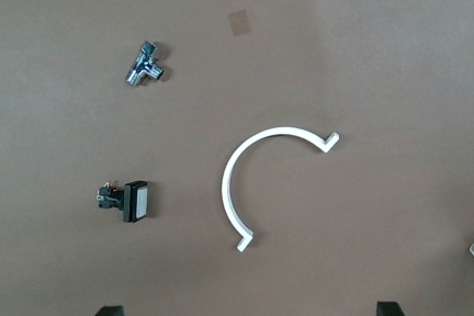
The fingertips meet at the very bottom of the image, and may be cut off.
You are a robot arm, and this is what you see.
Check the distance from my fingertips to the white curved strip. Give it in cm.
40.1 centimeters
